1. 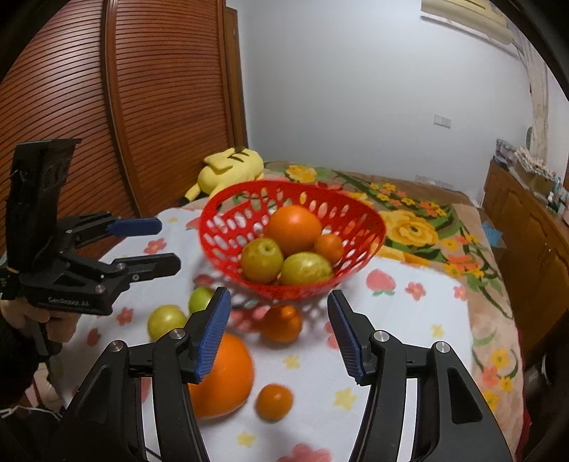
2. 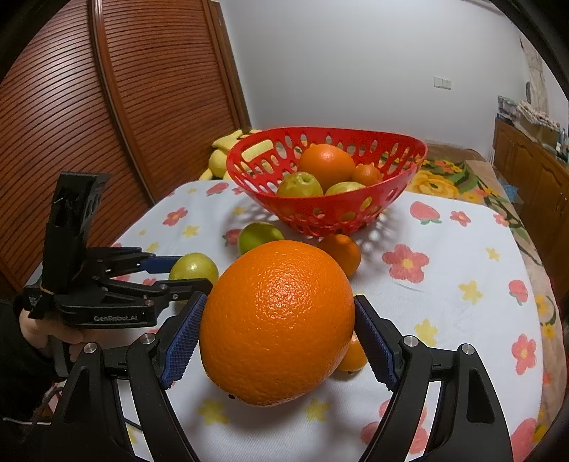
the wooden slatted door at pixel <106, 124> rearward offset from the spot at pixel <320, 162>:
27.3 cm
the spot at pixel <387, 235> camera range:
24.3 cm
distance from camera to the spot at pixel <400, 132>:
162.3 cm
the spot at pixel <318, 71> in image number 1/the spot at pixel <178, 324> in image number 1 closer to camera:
the spot at pixel <178, 324> in image number 1
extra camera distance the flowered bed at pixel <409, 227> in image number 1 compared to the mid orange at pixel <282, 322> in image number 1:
61.7 cm
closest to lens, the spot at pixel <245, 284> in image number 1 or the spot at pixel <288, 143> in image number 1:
the spot at pixel <245, 284> in image number 1
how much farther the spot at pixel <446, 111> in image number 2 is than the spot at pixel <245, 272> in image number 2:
116.2 cm
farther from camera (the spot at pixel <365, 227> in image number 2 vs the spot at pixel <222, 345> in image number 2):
the spot at pixel <365, 227> in image number 2
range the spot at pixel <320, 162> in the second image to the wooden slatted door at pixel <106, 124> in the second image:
81.3 cm
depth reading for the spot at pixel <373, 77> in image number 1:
137.8 cm
